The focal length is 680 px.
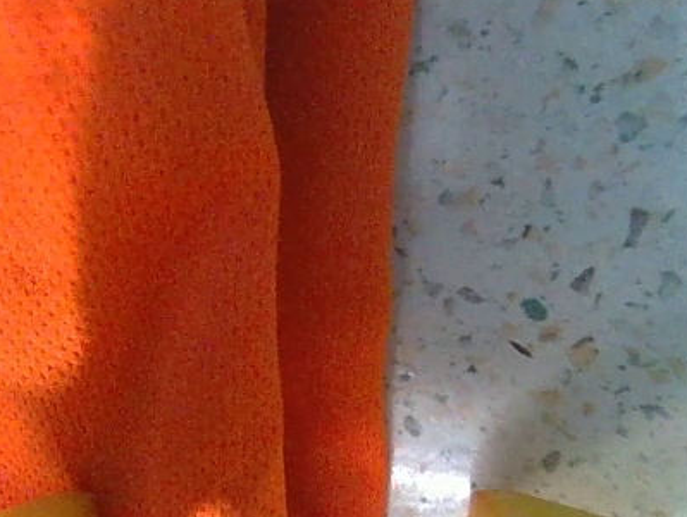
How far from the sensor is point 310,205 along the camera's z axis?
0.088m

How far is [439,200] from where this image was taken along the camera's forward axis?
0.088m

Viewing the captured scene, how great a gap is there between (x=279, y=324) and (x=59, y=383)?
32 mm

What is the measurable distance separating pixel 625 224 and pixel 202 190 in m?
0.051

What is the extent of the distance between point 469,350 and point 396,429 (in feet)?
0.055

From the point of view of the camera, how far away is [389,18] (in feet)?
0.264

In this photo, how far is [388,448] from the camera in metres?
0.101

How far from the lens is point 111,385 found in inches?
3.53

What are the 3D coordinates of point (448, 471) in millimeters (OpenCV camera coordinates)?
(15, 31, 99)

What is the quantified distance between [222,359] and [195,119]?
0.096 feet

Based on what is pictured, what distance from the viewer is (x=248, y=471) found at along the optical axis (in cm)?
8.3

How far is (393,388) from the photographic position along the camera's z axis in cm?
9.7

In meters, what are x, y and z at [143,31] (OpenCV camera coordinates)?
(-0.023, -0.027, 0.078)

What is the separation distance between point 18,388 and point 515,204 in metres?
0.072

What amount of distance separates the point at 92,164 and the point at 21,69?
16mm

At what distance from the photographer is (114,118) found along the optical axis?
8.0 cm

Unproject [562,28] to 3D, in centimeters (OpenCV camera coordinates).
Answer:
(2.4, -2.6, 7.9)

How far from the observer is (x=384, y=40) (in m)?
0.081
